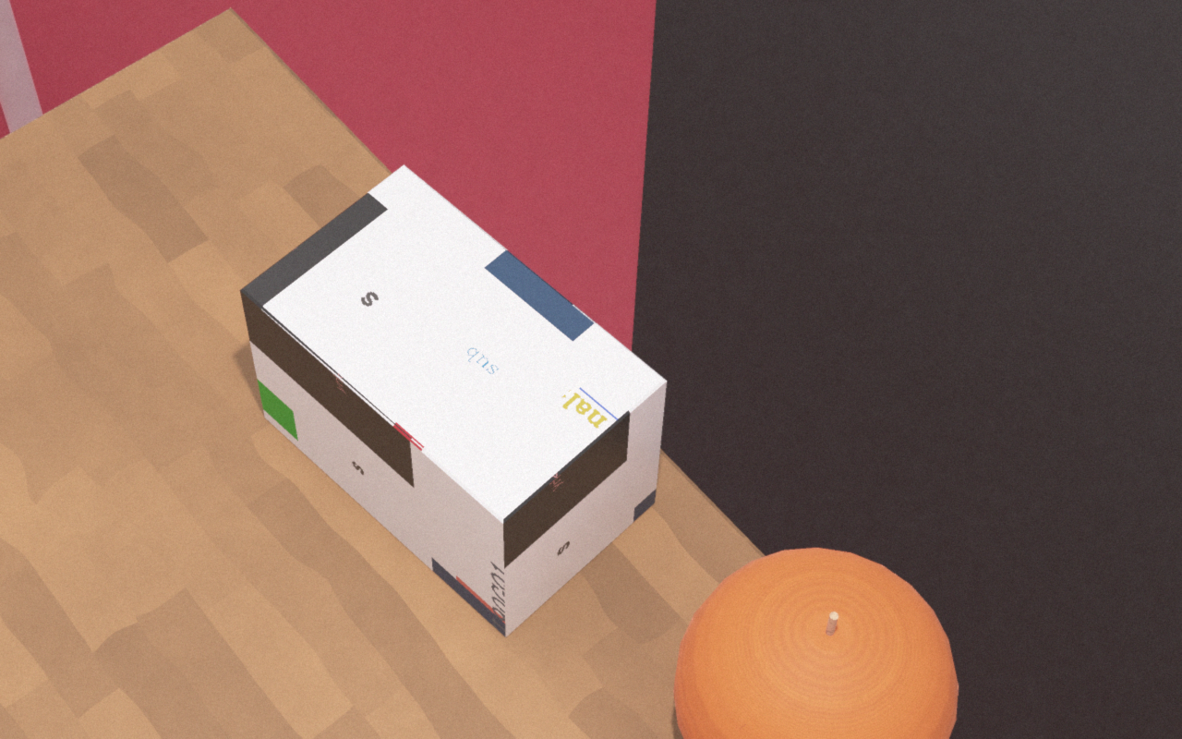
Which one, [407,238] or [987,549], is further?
[987,549]

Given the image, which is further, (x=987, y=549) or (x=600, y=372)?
(x=987, y=549)

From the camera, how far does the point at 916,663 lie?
0.62m

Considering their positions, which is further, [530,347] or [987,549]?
[987,549]

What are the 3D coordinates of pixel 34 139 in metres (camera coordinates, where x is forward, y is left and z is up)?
(0.802, 0.203, 0.084)

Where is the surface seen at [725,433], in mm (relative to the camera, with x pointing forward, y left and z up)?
(1288, -79, -38)

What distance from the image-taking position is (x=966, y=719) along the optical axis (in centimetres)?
123.9

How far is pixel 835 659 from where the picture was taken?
0.61 meters

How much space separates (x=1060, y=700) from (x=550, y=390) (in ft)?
1.85

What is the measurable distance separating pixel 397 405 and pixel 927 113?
36.5cm

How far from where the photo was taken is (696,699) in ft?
2.06

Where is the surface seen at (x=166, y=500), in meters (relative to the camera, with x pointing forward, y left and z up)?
(0.723, 0.140, -0.043)

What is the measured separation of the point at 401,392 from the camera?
2.154 feet

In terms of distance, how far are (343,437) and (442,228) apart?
73 mm

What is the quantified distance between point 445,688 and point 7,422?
178mm

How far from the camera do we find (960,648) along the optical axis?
1195mm

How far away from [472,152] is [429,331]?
1084 mm

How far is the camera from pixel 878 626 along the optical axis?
62.0 centimetres

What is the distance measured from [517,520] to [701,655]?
0.07 meters

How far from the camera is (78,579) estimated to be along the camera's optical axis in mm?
706

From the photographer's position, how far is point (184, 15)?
5.938ft
